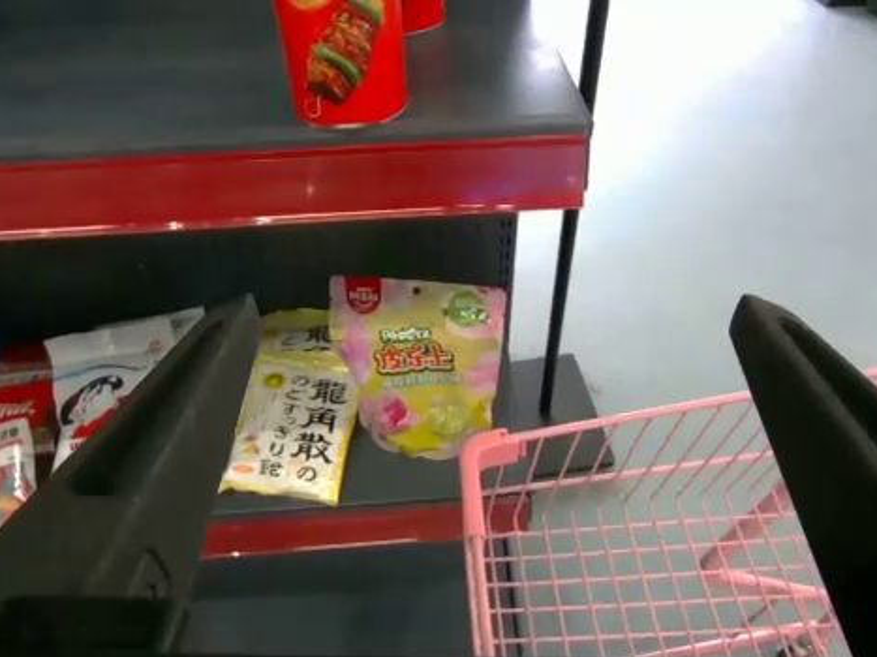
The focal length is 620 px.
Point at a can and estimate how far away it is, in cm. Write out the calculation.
Position in the image: (340, 34)
Opposite edges: (285, 65), (404, 58)
Apparent size = √((404 − 285)² + (65 − 58)²) = 119 px
Real size ≈ 6.3 cm
Distance from the camera = focal length × real size ÷ apparent size = 620 × 6.3 ÷ 119 = 32.8 cm
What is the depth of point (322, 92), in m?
0.330
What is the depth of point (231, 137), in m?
0.352
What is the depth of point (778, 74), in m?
2.312
